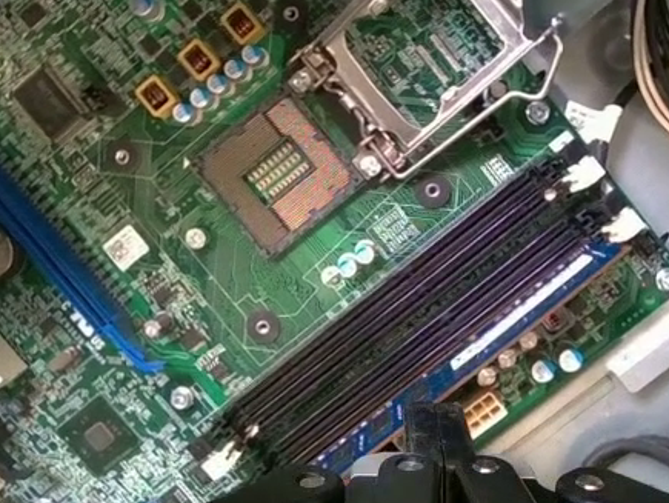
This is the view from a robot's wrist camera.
(1) depth of the ram located at column 529, row 314
Solution: Close to 17.7 cm.
(2) Find the distance between the motherboard located at column 406, row 220 and the camera.
Solution: Approximately 20.5 cm.
(3) Where along the depth axis is the CPU socket located at column 276, row 174, counting from the camera?
Solution: It's roughly 20.8 cm from the lens.
(4) Give me the direct distance from the point at column 403, row 211 to the ram located at column 529, row 314.
Solution: Approximately 5.5 cm.
(5) Tell me if the point at column 585, row 329 is nearer to the camera than 30 cm.
Solution: yes
